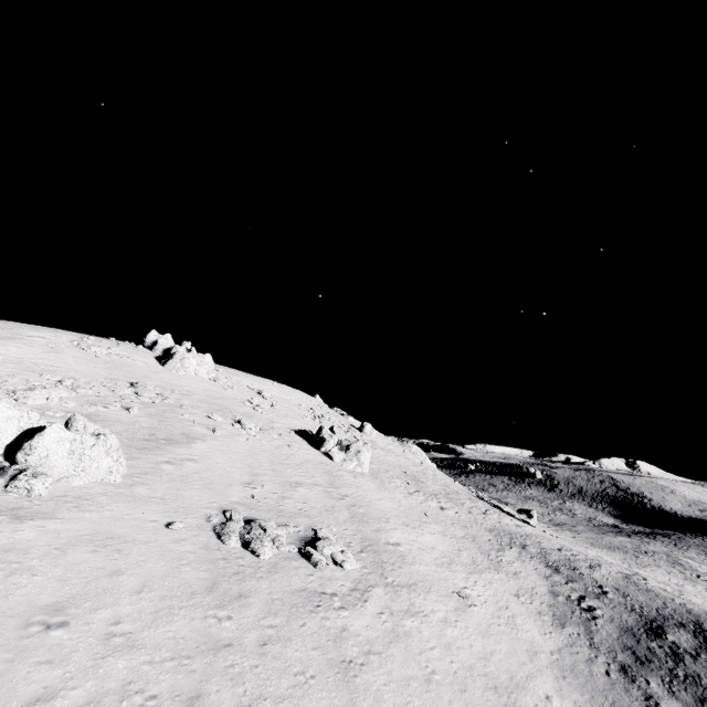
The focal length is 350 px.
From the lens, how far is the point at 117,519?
14.1m

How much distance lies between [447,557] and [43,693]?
20.4 m

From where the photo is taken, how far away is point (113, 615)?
9.95 meters

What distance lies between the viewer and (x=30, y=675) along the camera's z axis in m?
7.79

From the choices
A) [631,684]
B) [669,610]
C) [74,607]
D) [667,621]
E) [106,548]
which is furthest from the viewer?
[669,610]

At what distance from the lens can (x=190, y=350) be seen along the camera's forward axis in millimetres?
44906

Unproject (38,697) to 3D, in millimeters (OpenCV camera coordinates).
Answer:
(-6622, 7225, 7422)

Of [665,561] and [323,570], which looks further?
[665,561]

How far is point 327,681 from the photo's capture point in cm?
1024

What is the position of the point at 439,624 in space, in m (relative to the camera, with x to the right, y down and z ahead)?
(3.64, 11.54, 15.05)

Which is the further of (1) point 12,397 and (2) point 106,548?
(1) point 12,397

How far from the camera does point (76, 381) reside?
2633 cm

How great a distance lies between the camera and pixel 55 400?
22375 mm

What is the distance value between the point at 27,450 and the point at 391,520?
20962 mm

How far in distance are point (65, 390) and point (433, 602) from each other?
86.6 feet

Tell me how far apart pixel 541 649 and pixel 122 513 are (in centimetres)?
1920

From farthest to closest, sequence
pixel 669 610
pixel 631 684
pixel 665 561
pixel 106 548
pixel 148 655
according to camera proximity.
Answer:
pixel 665 561
pixel 669 610
pixel 631 684
pixel 106 548
pixel 148 655

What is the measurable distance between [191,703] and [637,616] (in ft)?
77.8

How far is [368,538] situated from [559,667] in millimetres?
10137

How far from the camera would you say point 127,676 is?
8.44 meters

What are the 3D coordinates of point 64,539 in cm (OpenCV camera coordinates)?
(-987, 636, 1208)

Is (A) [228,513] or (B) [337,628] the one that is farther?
(A) [228,513]

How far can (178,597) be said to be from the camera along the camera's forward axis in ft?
37.6
